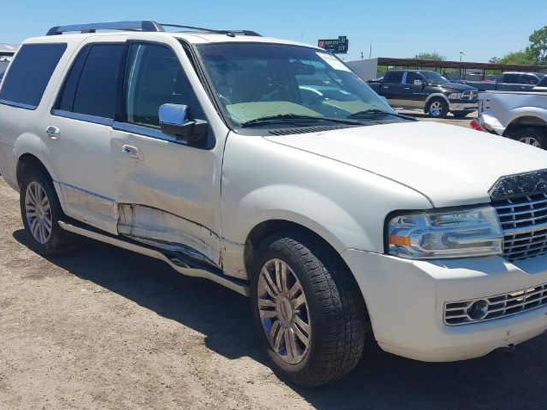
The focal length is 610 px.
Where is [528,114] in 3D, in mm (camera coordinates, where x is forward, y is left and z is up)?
(11244, -4668, 1662)

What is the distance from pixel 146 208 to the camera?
14.7 feet

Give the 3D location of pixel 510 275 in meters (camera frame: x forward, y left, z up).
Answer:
(2.98, -1.16, -0.34)

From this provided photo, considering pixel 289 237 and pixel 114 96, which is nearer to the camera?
pixel 289 237

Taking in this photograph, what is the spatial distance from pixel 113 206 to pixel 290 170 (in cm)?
190

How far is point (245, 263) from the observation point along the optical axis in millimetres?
3805

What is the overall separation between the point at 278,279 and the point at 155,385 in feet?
3.14

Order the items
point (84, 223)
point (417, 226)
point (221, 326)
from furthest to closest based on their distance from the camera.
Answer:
point (84, 223), point (221, 326), point (417, 226)

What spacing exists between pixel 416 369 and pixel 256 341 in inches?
41.7

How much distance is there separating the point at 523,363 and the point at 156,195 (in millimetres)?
2663

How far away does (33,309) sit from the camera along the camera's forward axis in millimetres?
4648

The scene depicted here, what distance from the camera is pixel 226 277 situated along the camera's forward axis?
396 cm

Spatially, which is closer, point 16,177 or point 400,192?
point 400,192

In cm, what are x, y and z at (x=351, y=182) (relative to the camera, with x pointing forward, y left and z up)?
(311, -40, 12)

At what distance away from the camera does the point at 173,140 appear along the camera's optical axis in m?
4.10

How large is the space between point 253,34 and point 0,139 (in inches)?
112

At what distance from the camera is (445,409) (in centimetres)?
330

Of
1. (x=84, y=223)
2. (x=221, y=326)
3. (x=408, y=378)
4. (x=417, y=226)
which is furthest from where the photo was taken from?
(x=84, y=223)

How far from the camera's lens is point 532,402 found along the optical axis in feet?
11.0

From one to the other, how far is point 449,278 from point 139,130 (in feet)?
8.28

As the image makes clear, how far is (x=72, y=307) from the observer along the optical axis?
15.4 feet

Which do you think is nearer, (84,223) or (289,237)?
(289,237)

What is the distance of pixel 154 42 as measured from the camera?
14.7 ft
